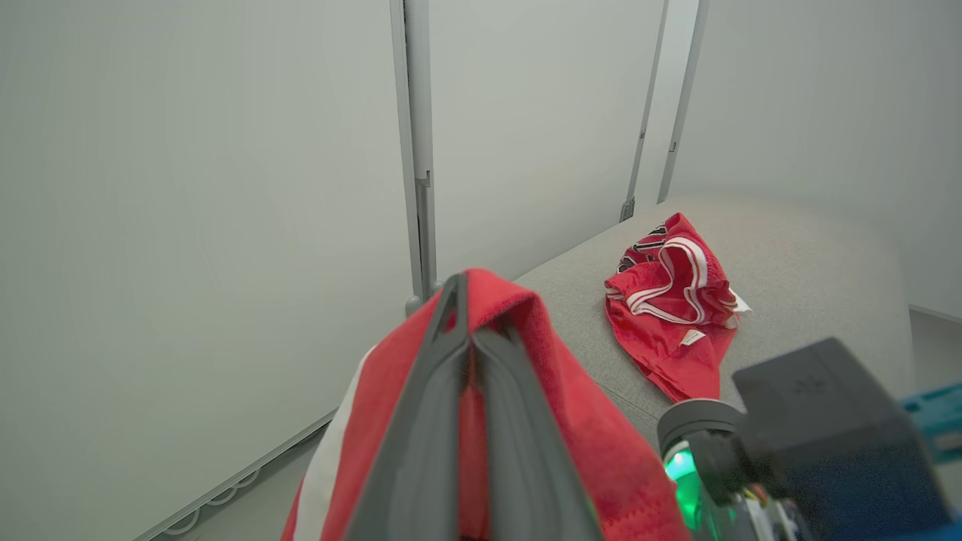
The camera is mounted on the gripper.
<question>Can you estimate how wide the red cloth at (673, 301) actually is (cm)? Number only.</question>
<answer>13.8</answer>
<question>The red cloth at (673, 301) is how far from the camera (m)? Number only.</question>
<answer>0.468</answer>
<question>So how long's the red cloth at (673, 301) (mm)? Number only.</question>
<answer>207</answer>
